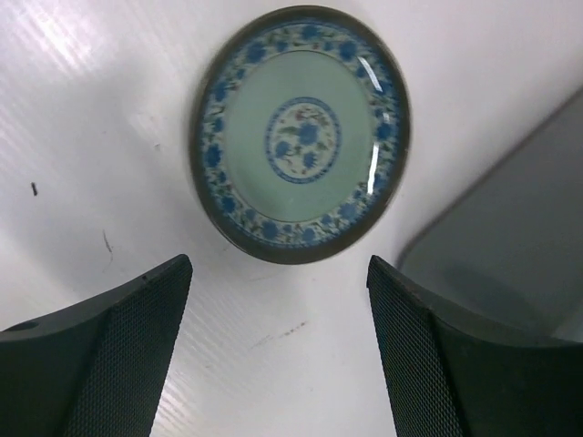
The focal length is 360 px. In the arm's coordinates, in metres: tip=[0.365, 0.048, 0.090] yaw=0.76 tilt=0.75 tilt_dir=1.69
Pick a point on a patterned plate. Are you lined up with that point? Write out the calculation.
Patterned plate: at (301, 123)
Spot straight below the gripper: (223, 219)
Gap right in the picture ≈ 0.053 m
Gap up in the picture ≈ 0.053 m
Picture right, in the arm's axes = (cos(yaw), sin(yaw)) = (cos(0.76), sin(0.76)) = (0.725, 0.689)
Picture up, in the arm's axes = (-sin(yaw), cos(yaw)) = (-0.689, 0.725)
Move = gap right × picture right + gap up × picture up = 0.053 × (0.725, 0.689) + 0.053 × (-0.689, 0.725) = (0.002, 0.075) m
New position = tip + move = (0.365, 0.048) + (0.002, 0.075) = (0.367, 0.123) m
Length of the move = √(0.002² + 0.075²) = 0.075 m
Lined up (within 0.02 m)? 0.075 ≥ 0.02, so no
